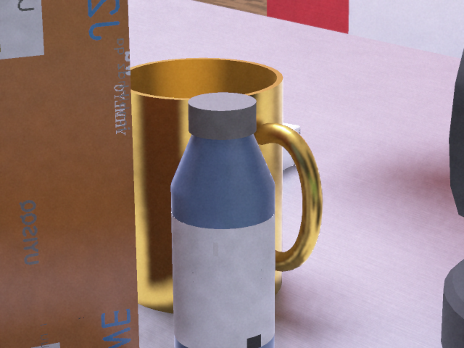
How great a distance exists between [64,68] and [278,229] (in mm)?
171

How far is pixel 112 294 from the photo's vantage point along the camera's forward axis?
0.595m

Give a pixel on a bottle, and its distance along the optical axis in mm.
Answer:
(223, 230), 568 mm

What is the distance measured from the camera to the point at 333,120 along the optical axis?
0.990 m

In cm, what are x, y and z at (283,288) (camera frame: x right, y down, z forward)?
(2.7, 6.1, 69.2)

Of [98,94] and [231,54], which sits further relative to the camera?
[231,54]

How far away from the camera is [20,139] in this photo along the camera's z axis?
555 millimetres

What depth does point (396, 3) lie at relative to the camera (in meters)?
2.118

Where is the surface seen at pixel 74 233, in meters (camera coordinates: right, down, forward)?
(-0.070, 0.026, 0.578)

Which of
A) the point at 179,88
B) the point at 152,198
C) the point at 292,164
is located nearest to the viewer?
the point at 152,198

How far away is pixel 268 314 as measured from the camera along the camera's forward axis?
0.593m

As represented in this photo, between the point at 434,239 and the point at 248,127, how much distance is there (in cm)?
22.8

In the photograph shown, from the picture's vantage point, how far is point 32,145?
0.558 meters

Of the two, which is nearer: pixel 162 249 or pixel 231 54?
pixel 162 249

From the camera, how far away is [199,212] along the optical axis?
56.7 cm

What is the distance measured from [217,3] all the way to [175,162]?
217.36 inches

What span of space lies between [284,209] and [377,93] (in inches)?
11.17

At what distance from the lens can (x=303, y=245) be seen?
639mm
